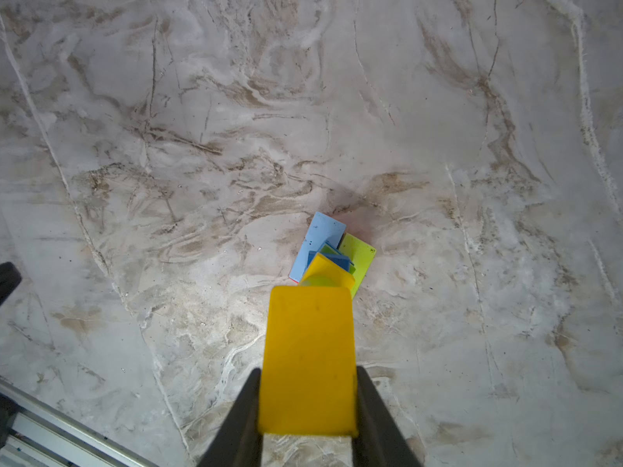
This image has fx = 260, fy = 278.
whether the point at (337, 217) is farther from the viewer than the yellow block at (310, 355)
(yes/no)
yes
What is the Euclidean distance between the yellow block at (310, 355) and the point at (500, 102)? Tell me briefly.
About 0.296 m apart.
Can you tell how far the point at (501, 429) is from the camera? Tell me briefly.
0.282 m.
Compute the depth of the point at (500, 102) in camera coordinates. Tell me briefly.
Roughly 0.256 m.
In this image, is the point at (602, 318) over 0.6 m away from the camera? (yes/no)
no
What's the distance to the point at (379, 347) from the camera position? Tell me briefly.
It's 0.280 m away.
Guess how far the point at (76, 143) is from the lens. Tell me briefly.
Estimated at 0.273 m.
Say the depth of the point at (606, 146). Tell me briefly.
I'd estimate 0.256 m.
